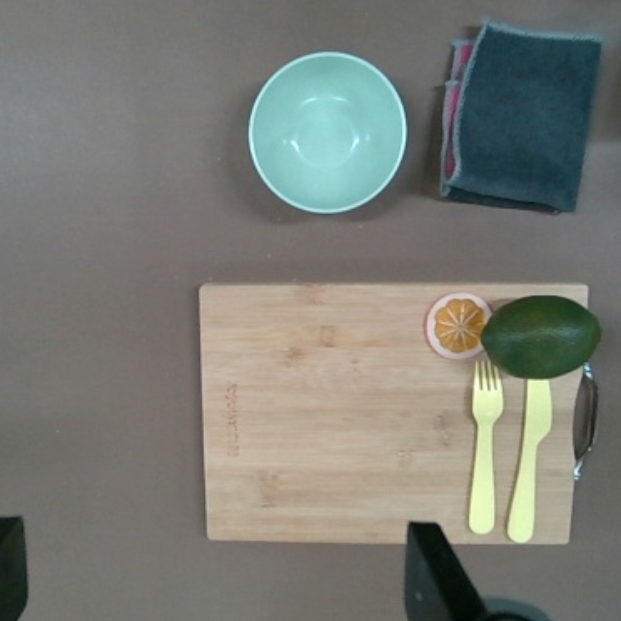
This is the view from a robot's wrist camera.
Is the cutting board @ (339,428) found on the right side of the jaws from the camera's view? (yes/no)
yes
how far forward must the claw go to be level with the cutting board @ (339,428)
I need it in m. Tell me briefly.
0.400 meters along the approach axis.
